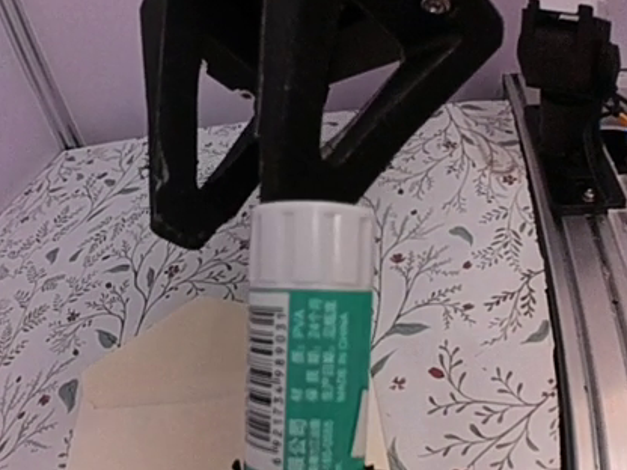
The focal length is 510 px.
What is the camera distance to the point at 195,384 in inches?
13.86

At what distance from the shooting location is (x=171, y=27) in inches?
5.06

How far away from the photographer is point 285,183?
0.09 metres

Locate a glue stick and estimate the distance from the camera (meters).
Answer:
(308,377), 0.080 meters

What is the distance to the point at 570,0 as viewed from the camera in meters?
0.35

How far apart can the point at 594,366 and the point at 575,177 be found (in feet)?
0.64

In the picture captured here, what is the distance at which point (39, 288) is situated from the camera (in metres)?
0.49

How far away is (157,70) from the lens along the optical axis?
126 millimetres

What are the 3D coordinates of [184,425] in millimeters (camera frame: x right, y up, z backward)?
(-86, -129, -323)

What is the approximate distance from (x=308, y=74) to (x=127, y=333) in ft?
1.22

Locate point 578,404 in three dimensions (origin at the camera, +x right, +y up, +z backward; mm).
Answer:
(159, -102, -271)

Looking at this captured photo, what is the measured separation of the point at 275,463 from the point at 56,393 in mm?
364

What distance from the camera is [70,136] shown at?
84.4 cm

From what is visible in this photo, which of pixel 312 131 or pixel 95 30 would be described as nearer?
pixel 312 131

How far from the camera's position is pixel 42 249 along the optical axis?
55.6 cm

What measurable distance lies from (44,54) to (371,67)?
2.675 ft

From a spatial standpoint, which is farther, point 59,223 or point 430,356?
point 59,223

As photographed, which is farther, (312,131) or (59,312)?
(59,312)
